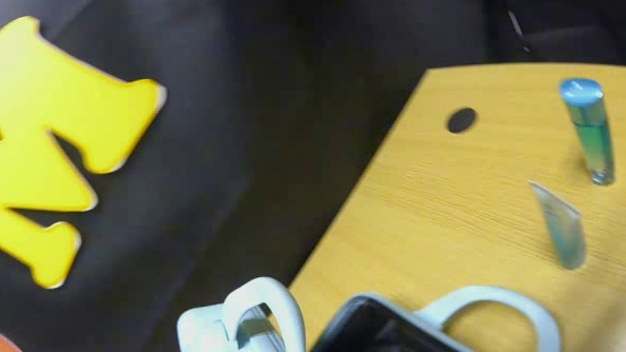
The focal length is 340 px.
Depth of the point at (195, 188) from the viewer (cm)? 46.4
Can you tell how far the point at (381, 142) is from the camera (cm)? 59.8
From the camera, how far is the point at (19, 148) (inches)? 13.1
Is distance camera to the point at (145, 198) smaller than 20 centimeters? nope
